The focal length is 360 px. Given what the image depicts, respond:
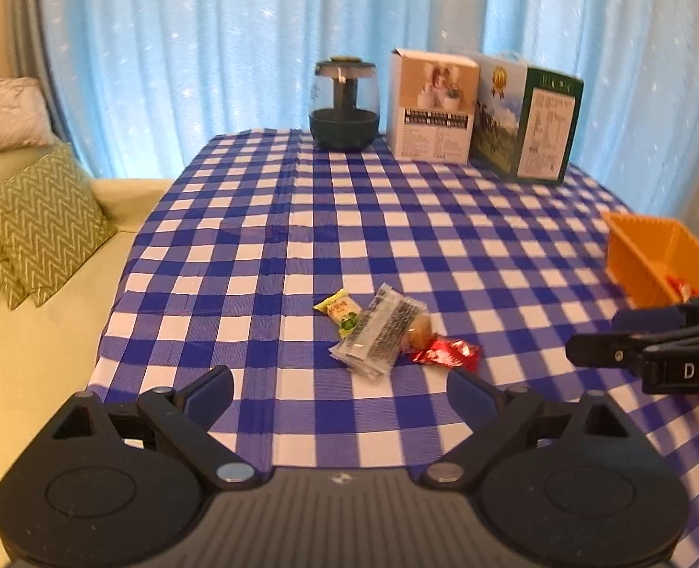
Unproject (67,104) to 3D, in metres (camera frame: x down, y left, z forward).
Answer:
(-0.636, 0.988, 0.847)

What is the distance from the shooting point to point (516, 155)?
1.663 feet

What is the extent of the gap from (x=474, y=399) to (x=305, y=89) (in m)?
0.893

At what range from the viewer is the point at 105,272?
2.779 feet

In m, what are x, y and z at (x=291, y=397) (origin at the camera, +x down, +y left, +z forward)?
(0.081, 0.042, 0.247)

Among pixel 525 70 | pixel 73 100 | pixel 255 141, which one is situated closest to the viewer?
pixel 525 70

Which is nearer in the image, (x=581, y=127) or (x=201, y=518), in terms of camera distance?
(x=201, y=518)

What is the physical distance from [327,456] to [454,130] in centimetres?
53.9

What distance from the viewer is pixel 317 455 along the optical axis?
214mm

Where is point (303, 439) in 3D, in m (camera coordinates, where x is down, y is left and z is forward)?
(0.104, 0.030, 0.222)

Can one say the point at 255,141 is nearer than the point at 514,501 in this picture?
No

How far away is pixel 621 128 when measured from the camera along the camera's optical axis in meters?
0.697

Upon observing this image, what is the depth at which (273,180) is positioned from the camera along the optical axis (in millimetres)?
501

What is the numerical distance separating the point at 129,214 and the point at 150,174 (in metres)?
0.181

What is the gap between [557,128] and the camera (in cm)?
47.7

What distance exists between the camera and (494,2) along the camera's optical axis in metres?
0.612

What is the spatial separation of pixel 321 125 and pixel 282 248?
0.311 metres

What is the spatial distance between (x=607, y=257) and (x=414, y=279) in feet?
0.966

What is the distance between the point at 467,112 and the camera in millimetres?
532

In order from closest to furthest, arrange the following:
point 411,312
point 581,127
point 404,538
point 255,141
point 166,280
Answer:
point 404,538 → point 411,312 → point 166,280 → point 255,141 → point 581,127

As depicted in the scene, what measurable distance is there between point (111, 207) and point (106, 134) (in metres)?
0.296

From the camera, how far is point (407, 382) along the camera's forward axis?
0.857 feet

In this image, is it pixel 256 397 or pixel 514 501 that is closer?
pixel 514 501
